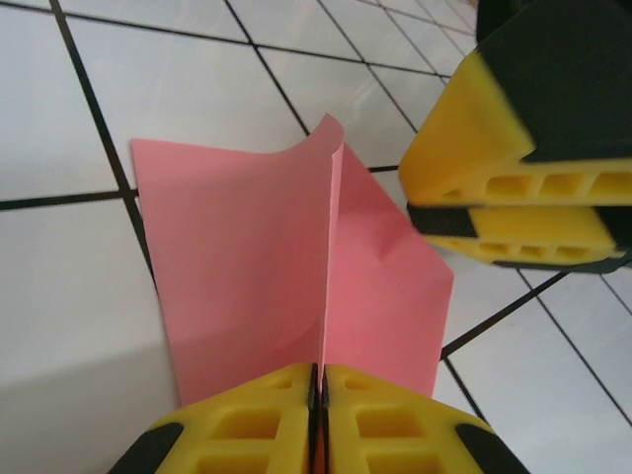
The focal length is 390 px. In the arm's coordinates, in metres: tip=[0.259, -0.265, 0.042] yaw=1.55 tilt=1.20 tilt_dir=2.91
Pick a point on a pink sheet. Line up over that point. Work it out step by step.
Pink sheet: pixel (288, 262)
Where the gripper would land: (262, 417)
Gap right in the picture ≈ 0.008 m
Gap up in the picture ≈ 0.062 m
Picture right, in the arm's axes = (cos(yaw), sin(yaw)) = (cos(1.55), sin(1.55)) = (0.021, 1.000)
Picture up, in the arm's axes = (-sin(yaw), cos(yaw)) = (-1.000, 0.021)
Move = gap right · picture right + gap up · picture up = 0.008 · (0.021, 1.000) + 0.062 · (-1.000, 0.021) = (-0.062, 0.009) m
Goal = tip + move = (0.259, -0.265) + (-0.062, 0.009) = (0.197, -0.256) m
Length of the move = √((-0.062)² + 0.009²) = 0.063 m
Lined up before the move (within 0.02 m)? 0.063 ≥ 0.02, so no
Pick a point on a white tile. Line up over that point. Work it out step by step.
White tile: pixel (165, 86)
Where the gripper would land: (262, 417)
Gap right in the picture ≈ -0.062 m
Gap up in the picture ≈ 0.133 m
Picture right, in the arm's axes = (cos(yaw), sin(yaw)) = (cos(1.55), sin(1.55)) = (0.021, 1.000)
Picture up, in the arm's axes = (-sin(yaw), cos(yaw)) = (-1.000, 0.021)
Move = gap right · picture right + gap up · picture up = -0.062 · (0.021, 1.000) + 0.133 · (-1.000, 0.021) = (-0.134, -0.059) m
Goal = tip + move = (0.259, -0.265) + (-0.134, -0.059) = (0.125, -0.324) m
Length of the move = √((-0.134)² + (-0.059)²) = 0.146 m
Lined up before the move (within 0.02 m)? 0.146 ≥ 0.02, so no
